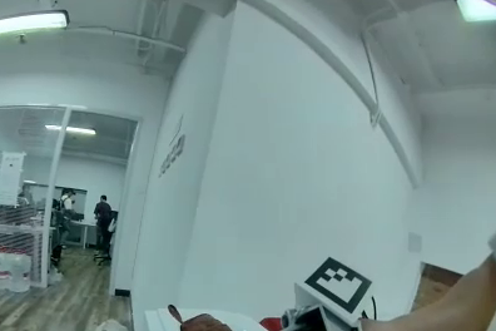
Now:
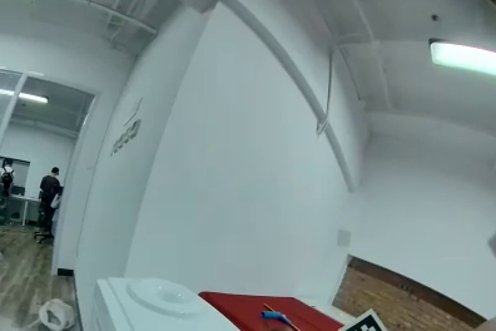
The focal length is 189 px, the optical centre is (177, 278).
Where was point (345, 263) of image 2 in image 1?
[418, 273]
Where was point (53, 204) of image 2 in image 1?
[110, 229]
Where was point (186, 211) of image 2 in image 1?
[243, 226]
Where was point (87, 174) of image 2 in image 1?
[139, 198]
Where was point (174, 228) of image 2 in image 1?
[232, 247]
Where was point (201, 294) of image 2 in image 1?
[262, 320]
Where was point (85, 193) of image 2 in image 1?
[139, 216]
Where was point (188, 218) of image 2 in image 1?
[246, 235]
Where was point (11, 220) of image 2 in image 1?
[73, 244]
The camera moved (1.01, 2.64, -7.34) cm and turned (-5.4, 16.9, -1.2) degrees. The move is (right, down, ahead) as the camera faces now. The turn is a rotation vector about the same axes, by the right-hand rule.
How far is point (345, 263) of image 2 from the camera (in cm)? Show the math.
Match in image 1: (418, 273)
Lens distortion: too large to triangulate
Estimated depth: about 185.7 cm
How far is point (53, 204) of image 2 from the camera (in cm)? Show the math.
Match in image 1: (110, 229)
Lens distortion: too large to triangulate
Estimated depth: about 300.6 cm
